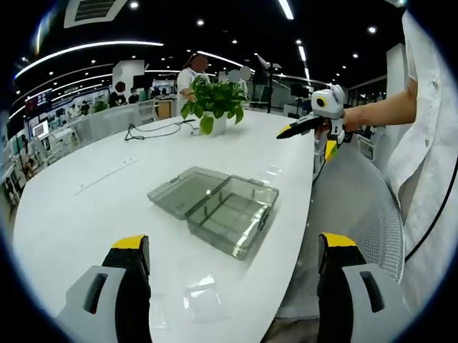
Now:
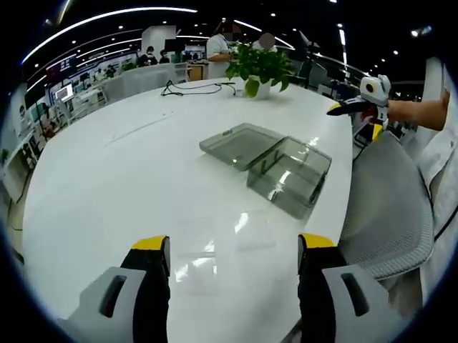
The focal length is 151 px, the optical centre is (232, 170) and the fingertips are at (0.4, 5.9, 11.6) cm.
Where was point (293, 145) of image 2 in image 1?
[238, 183]
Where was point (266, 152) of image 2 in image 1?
[205, 198]
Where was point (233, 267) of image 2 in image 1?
[180, 309]
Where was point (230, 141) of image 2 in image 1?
[177, 189]
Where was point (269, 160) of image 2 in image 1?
[211, 204]
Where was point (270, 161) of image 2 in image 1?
[214, 204]
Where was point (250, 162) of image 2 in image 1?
[187, 211]
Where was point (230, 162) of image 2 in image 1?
[172, 212]
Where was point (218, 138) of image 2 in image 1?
[165, 187]
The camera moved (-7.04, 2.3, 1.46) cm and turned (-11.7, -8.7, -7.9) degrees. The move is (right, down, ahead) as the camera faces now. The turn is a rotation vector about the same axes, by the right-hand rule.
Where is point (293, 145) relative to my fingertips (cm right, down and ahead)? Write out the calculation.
Match in image 1: (238, 183)
Lens distortion: too large to triangulate
Depth by eye ~ 31.9 cm
Right of the camera ~ 13.7 cm
Down from the camera ~ -5.8 cm
Offset = (right, down, depth) - fingertips = (13.7, -5.8, 31.9) - (0.4, 5.9, 11.6) = (13.3, -11.7, 20.3) cm
Would the fingertips close on that exact spot? no
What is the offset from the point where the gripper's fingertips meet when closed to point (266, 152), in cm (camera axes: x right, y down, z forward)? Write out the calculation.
Match in image 1: (205, 198)
Lens distortion: small
With the camera's turn undone = (205, 198) rotated by (11.7, 8.7, 7.9) degrees = (227, 164)
Shift in x = 227 - 266 = -39 px
Pixels from centre = 227 - 232 = -5 px
Depth = (focal length * move right - pixels from centre * move ahead) / shift = (151 * (-7.04) - (-5) * 1.46) / (-39) = (-1063.04 - (-7.3)) / (-39) = -1055.74 / (-39) = 27.1 cm
Right of the camera ~ 6.2 cm
Down from the camera ~ -3.3 cm
Offset = (right, down, depth) - fingertips = (6.2, -3.3, 27.1) - (0.4, 5.9, 11.6) = (5.8, -9.2, 15.5) cm
Would the fingertips close on that exact spot? no
